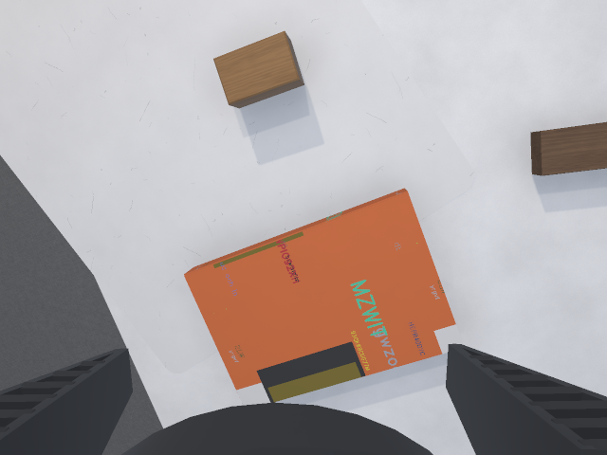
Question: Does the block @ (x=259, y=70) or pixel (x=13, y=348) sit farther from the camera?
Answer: pixel (x=13, y=348)

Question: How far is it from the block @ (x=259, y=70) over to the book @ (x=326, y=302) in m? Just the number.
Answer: 0.200

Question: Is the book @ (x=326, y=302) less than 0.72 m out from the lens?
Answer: Yes.

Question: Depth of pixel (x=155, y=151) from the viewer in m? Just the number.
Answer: 0.374

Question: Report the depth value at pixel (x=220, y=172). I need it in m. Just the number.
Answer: 0.370

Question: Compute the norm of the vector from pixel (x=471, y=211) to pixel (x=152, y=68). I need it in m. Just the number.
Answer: 0.306

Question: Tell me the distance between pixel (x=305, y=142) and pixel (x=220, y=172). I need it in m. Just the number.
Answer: 0.082

